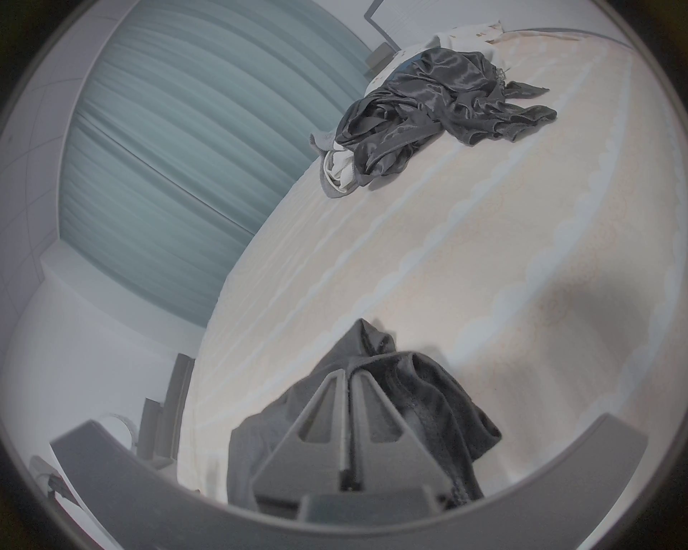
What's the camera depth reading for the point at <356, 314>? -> 6.3 in.
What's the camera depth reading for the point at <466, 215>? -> 4.9 in.
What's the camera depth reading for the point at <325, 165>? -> 12.0 in.
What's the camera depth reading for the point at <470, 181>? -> 5.2 in.
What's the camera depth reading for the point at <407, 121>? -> 7.5 in.
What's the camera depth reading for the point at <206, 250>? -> 58.3 in.
